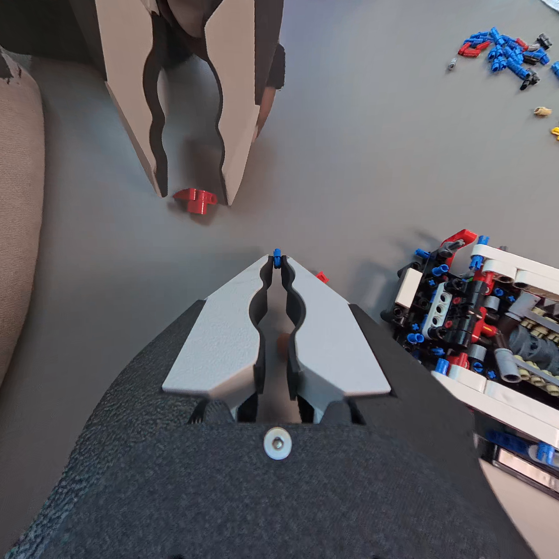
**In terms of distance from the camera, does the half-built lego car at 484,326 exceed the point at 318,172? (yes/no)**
No

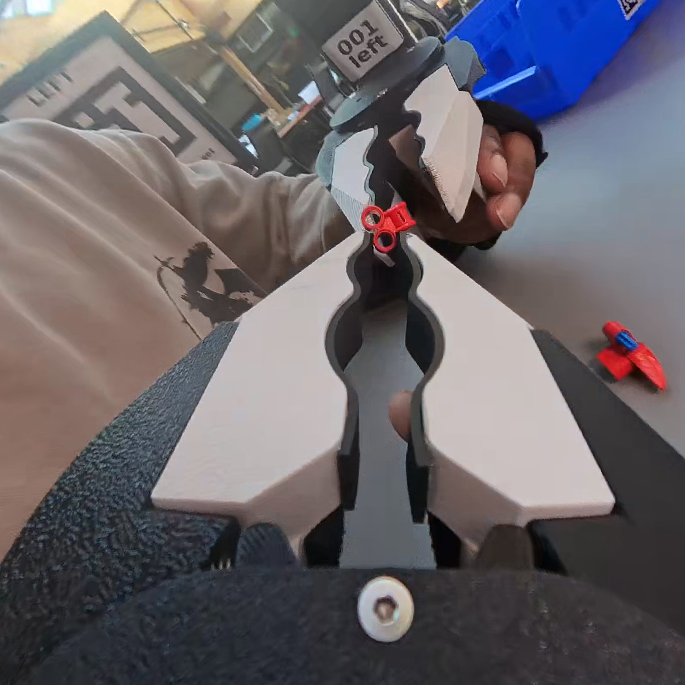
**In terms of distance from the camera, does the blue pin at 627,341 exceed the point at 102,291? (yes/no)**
No

